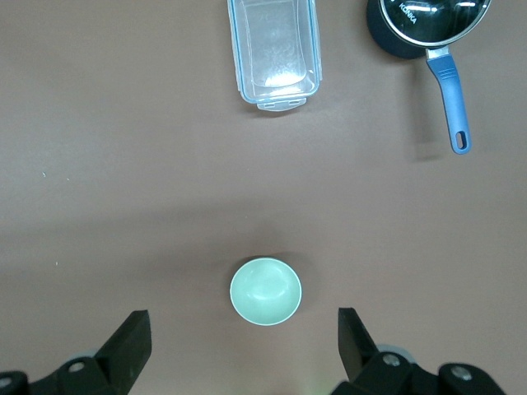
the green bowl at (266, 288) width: 13.3 cm
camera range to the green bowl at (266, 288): 64.5 cm
